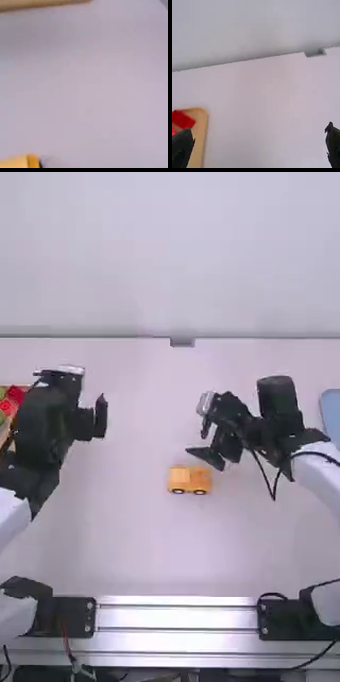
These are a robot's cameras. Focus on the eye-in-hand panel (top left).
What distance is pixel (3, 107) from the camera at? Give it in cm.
Roughly 27.9 cm.
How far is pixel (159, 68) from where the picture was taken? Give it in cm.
Roughly 36.7 cm.
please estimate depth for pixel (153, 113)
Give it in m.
Roughly 0.306 m.
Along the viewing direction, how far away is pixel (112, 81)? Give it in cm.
Roughly 33.4 cm.
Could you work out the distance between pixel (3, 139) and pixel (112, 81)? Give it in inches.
Roughly 7.7 in.
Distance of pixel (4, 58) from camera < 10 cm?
No.
